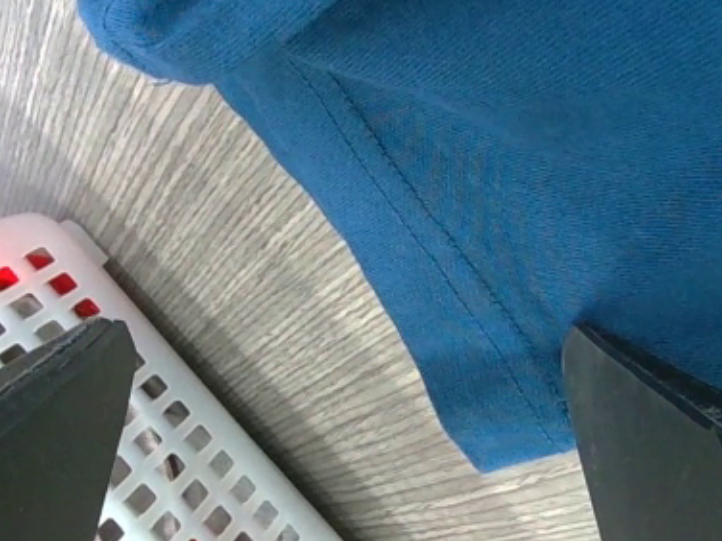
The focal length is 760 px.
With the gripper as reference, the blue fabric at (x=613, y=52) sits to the right.
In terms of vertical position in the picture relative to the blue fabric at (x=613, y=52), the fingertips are further down.
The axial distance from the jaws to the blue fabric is 13 mm.
